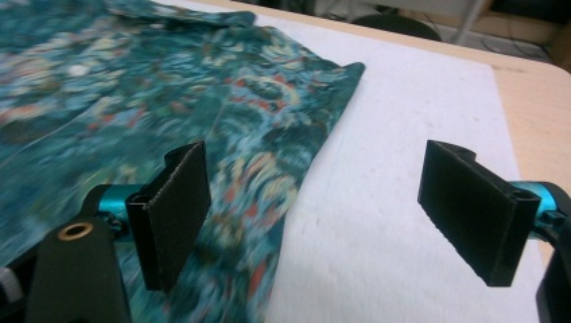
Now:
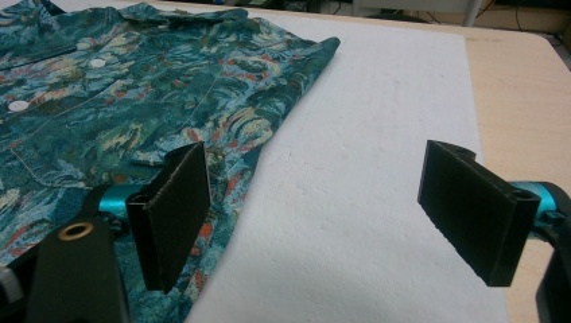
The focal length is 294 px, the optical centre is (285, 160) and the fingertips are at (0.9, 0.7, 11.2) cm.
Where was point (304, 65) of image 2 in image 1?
[329, 99]
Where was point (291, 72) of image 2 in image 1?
[314, 106]
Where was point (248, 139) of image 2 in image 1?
[271, 204]
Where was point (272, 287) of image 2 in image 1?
out of view
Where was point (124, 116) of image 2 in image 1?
[112, 152]
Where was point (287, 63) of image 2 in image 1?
[306, 91]
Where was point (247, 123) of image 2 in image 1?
[268, 181]
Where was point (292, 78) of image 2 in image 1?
[317, 117]
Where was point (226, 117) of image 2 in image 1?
[241, 167]
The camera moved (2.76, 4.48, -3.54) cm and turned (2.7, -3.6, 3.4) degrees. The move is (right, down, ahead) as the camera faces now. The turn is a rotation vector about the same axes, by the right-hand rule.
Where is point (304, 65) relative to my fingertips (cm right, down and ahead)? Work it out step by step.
In image 1: (329, 99)
Lens distortion: small
With the camera's turn undone = (329, 99) rotated by (-2.7, 3.6, -3.4) degrees = (344, 110)
Shift in y = 110 - 65 = 45 px
Pixels from centre = 110 - 160 = -50 px
Depth = (focal length × move down - pixels from centre × move ahead) / shift = (294 × 4.48 - (-50) × (-3.54)) / 45 = (1317.12 - 177) / 45 = 1140.12 / 45 = 25.3 cm
Right of the camera = (x - centre x) × depth / focal length = (304 - 285) × 25.3 / 294 = 1.6 cm
Down from the camera = (y - centre y) × depth / focal length = (65 - 160) × 25.3 / 294 = -8.2 cm
From the fingertips = (right, down, depth) - fingertips = (1.6, -8.2, 25.3) - (0.9, 0.7, 11.2) = (0.7, -8.9, 14.1) cm
Between the fingers? no
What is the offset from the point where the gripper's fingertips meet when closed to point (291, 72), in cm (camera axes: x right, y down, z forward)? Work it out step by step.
In image 1: (314, 106)
Lens distortion: small
With the camera's turn undone = (314, 106) rotated by (-2.7, 3.6, -3.4) degrees = (330, 118)
Shift in y = 118 - 72 = 46 px
Pixels from centre = 118 - 160 = -42 px
Depth = (focal length × move down - pixels from centre × move ahead) / shift = (294 × 4.48 - (-42) × (-3.54)) / 46 = (1317.12 - 148.68) / 46 = 1168.44 / 46 = 25.4 cm
Right of the camera = (x - centre x) × depth / focal length = (291 - 285) × 25.4 / 294 = 0.5 cm
Down from the camera = (y - centre y) × depth / focal length = (72 - 160) × 25.4 / 294 = -7.6 cm
From the fingertips = (right, down, depth) - fingertips = (0.5, -7.6, 25.4) - (0.9, 0.7, 11.2) = (-0.4, -8.3, 14.2) cm
Between the fingers? no
